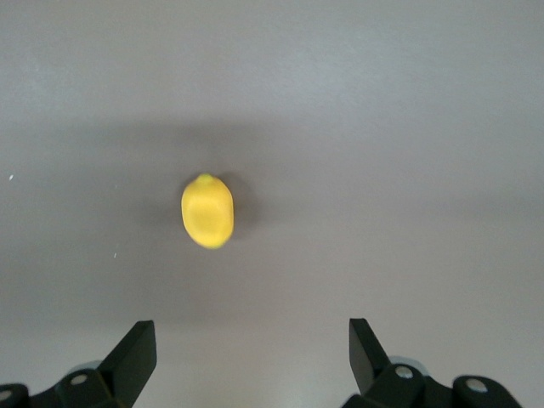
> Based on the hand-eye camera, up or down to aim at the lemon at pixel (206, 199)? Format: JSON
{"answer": "up"}
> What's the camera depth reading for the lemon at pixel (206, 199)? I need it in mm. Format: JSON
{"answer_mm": 374}
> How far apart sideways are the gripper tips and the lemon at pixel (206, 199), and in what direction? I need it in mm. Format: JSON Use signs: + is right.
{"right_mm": -63}
